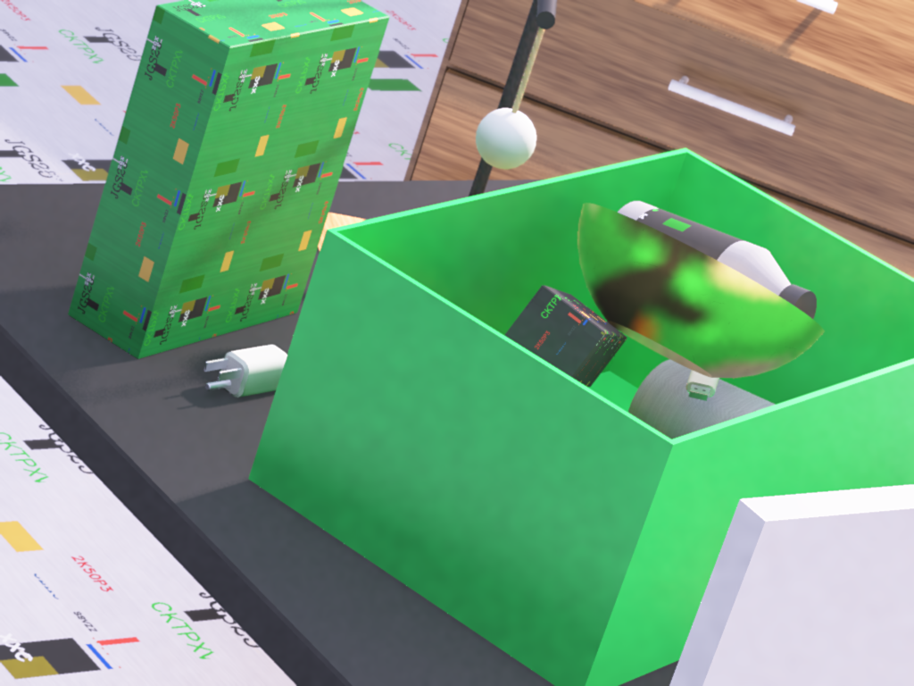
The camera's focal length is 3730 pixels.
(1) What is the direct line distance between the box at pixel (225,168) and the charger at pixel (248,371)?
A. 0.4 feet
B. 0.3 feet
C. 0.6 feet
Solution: A
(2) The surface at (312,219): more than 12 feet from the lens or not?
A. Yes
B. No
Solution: B
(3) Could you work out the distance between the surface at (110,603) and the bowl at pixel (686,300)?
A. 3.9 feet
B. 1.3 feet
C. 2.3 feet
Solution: A
